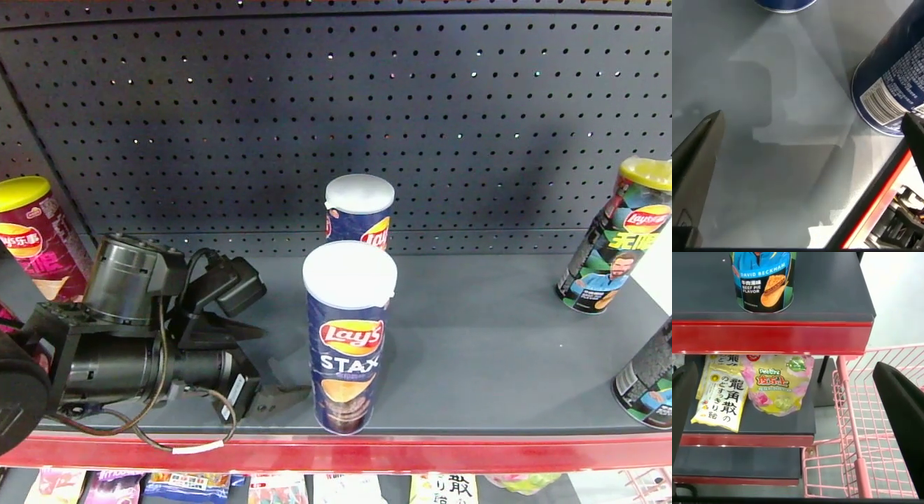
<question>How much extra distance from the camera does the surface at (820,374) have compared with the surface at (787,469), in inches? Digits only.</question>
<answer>11.0</answer>
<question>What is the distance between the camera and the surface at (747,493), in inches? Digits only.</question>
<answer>38.8</answer>
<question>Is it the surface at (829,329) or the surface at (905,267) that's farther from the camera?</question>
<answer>surface at (905,267)</answer>
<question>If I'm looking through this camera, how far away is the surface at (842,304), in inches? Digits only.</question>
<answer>10.2</answer>
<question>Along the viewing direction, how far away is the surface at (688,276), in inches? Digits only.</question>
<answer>10.7</answer>
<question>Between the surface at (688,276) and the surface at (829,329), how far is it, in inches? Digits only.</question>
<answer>7.4</answer>
